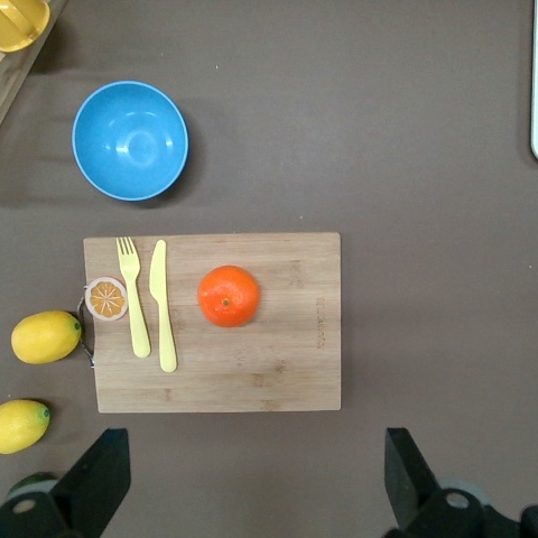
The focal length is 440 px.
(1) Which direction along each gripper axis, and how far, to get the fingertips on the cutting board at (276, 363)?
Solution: 3 millimeters to the left, 92 millimeters down and 403 millimeters forward
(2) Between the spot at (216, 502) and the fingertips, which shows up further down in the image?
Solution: the spot at (216, 502)
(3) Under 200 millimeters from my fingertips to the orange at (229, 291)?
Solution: no
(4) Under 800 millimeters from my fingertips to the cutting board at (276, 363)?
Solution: yes
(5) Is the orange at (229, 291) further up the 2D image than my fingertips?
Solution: yes
